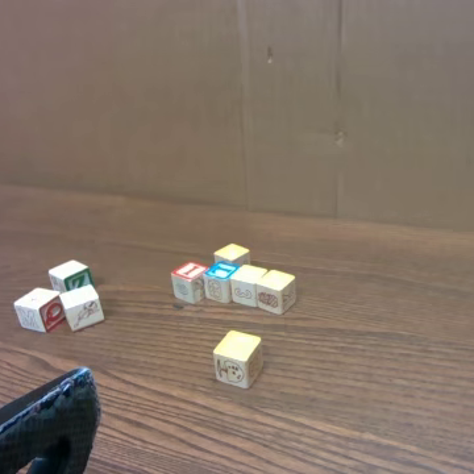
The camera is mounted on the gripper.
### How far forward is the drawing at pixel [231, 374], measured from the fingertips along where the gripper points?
19.3cm.

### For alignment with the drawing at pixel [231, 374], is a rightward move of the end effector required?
no

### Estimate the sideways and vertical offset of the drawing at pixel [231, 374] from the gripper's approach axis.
Left: 5.8cm / down: 17.3cm.

